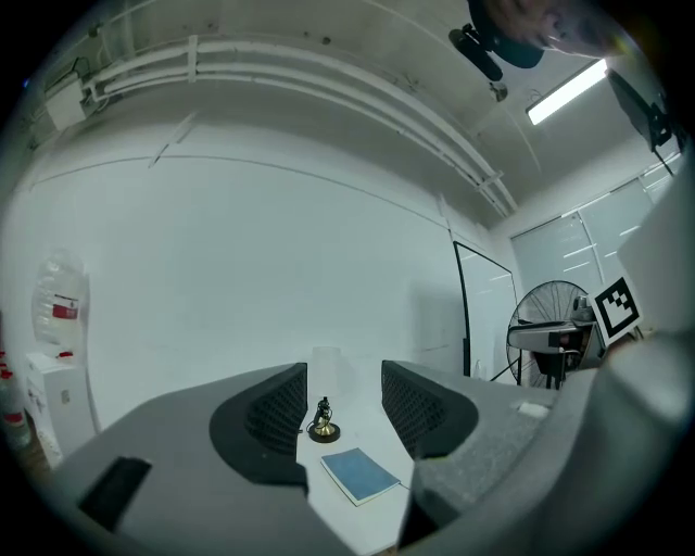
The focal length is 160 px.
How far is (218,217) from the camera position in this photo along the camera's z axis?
698 millimetres

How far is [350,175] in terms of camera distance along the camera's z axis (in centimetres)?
116.8

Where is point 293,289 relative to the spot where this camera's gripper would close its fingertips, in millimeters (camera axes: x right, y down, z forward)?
(-270, 3, 653)

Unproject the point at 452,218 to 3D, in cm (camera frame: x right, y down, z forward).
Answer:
(122.0, -69.2, 167.7)

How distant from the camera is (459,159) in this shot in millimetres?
1296

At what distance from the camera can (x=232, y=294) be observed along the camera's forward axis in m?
0.64

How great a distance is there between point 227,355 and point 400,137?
2.56m

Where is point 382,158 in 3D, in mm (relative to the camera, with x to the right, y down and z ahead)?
(360, -1255, 1474)

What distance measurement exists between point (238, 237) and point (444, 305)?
1.44 metres

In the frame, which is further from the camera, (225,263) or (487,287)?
(487,287)

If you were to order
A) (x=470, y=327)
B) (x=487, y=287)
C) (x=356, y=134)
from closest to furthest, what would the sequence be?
1. (x=470, y=327)
2. (x=487, y=287)
3. (x=356, y=134)

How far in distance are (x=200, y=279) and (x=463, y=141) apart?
2262mm

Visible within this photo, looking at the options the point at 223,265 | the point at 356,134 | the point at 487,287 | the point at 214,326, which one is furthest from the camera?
the point at 356,134

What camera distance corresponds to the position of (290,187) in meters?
0.92

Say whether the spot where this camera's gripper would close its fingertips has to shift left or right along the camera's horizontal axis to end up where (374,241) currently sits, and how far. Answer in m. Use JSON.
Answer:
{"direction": "right", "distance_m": 0.160}

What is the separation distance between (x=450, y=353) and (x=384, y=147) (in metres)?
2.16

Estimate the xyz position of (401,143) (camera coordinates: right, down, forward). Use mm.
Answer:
(665, -1685, 1670)

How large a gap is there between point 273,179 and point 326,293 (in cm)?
78.7

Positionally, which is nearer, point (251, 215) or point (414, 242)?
point (251, 215)

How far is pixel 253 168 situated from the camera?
849 millimetres

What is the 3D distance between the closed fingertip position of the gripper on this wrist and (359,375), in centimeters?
79.7

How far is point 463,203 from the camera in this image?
2.03 meters

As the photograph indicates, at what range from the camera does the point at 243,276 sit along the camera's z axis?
0.68 m

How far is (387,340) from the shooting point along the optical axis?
2.896 ft

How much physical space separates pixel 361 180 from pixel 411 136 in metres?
0.69

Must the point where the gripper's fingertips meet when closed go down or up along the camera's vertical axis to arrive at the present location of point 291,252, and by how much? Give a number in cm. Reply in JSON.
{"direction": "up", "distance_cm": 18.3}

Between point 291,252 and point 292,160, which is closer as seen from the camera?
point 291,252
